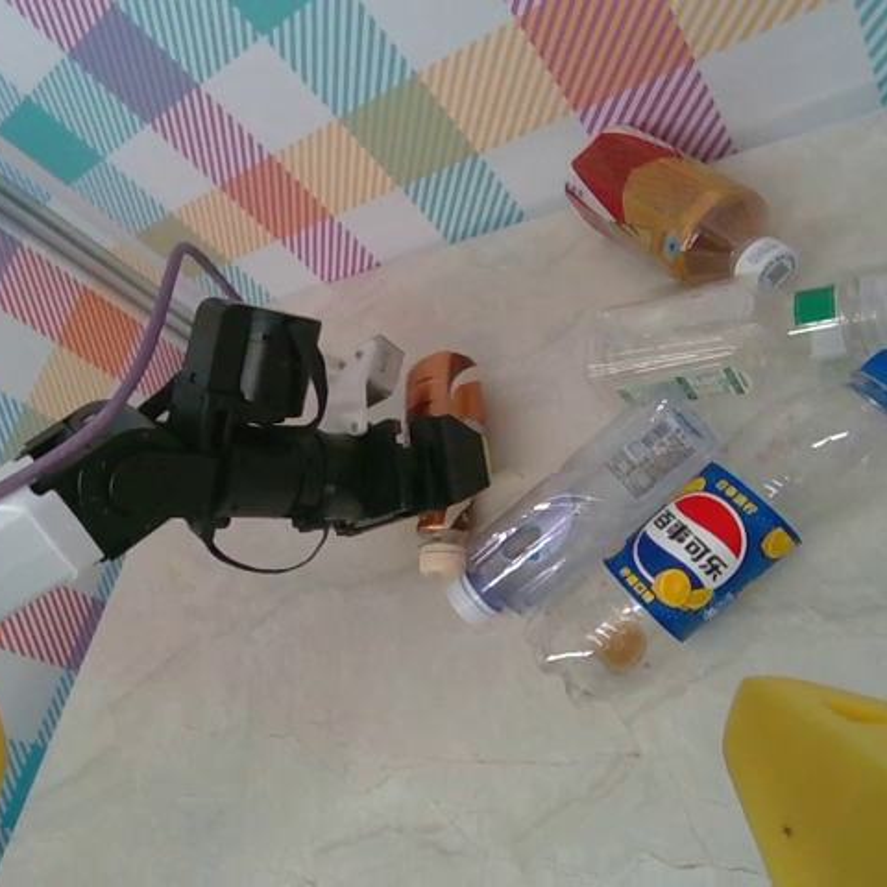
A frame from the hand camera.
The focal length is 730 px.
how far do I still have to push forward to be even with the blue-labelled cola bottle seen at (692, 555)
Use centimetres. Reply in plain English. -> Projected onto the approach axis, the distance from the fingertips to the blue-labelled cola bottle seen at (692, 555) comes to 22.8 centimetres.
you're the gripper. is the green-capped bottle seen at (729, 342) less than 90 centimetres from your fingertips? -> Yes.
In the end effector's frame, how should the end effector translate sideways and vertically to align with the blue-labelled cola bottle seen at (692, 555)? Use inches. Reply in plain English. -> The alignment correction needed for the blue-labelled cola bottle seen at (692, 555) in the tool frame is 6.5 inches right and 5.2 inches down.
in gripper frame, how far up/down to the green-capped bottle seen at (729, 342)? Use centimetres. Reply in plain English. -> The up/down offset of the green-capped bottle seen at (729, 342) from the tool axis, in the tool frame, is 5.6 centimetres down.
